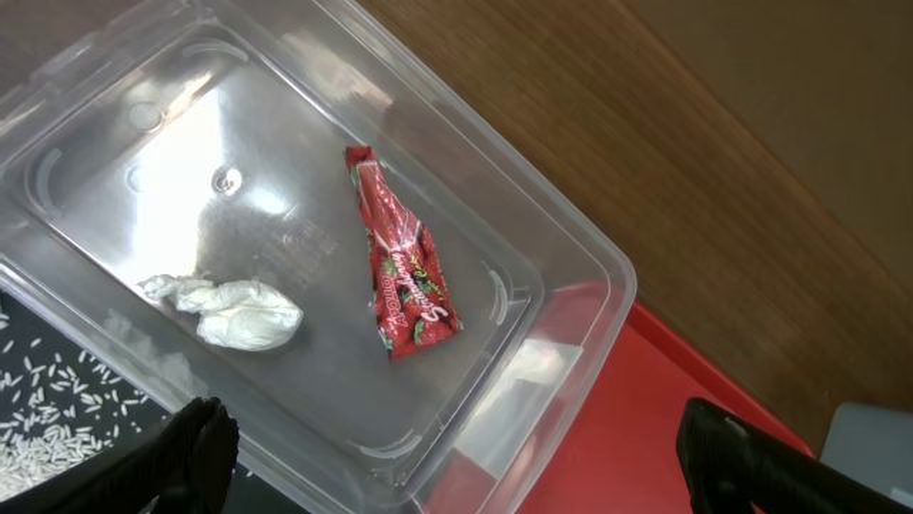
Counting only the direction the gripper points, the red wrapper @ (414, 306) is ahead of the jaw tips by 18.2 cm.
The TCP must translate sideways to align with the white tissue, by 11.1 cm left.
The left/right displacement of the red wrapper relative to the tool tip is 2.8 cm left.
The approach depth from the fingertips to the white tissue is about 13.7 cm.
